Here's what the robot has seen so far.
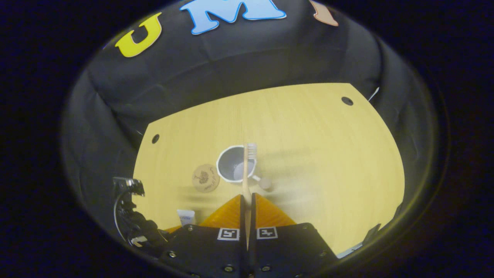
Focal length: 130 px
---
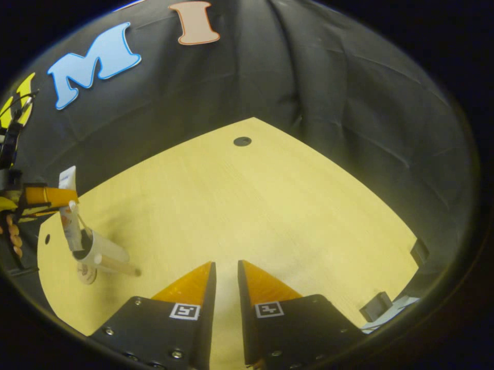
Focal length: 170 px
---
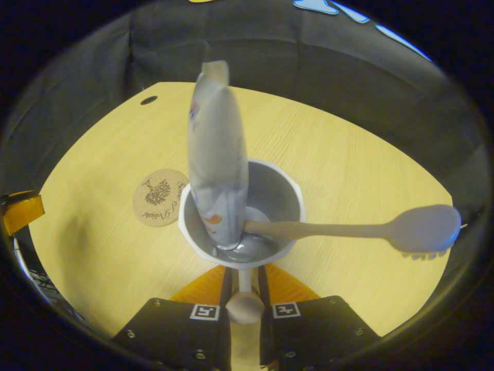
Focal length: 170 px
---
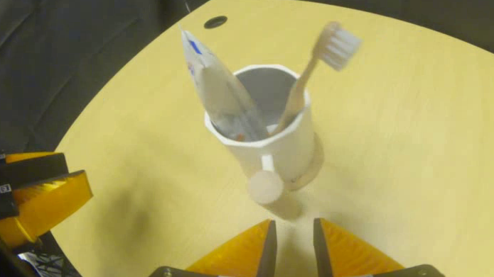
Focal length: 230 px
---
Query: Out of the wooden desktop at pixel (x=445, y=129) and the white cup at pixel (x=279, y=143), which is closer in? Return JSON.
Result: {"estimate": "white cup"}
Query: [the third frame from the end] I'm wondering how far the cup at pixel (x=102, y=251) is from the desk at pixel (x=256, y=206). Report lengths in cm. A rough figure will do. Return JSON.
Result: {"estimate_cm": 31}
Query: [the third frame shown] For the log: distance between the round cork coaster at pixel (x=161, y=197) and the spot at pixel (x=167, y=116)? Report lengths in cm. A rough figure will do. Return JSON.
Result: {"estimate_cm": 24}
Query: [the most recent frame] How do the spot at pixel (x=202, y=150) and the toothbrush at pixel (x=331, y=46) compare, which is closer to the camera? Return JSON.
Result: {"estimate": "toothbrush at pixel (x=331, y=46)"}
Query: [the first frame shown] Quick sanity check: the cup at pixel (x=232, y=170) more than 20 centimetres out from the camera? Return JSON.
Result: {"estimate": true}
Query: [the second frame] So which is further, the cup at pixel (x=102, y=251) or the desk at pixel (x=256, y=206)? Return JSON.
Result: {"estimate": "desk"}
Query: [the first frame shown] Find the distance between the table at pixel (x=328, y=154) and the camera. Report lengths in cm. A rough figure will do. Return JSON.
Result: {"estimate_cm": 29}
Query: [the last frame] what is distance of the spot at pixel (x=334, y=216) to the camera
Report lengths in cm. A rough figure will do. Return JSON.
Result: {"estimate_cm": 19}
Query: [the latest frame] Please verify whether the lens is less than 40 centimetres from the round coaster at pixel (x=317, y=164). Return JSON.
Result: {"estimate": true}
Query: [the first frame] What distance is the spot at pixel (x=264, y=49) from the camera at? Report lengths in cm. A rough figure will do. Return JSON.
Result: {"estimate_cm": 34}
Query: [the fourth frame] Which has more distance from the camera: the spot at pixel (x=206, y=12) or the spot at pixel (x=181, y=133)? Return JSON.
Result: {"estimate": "spot at pixel (x=206, y=12)"}
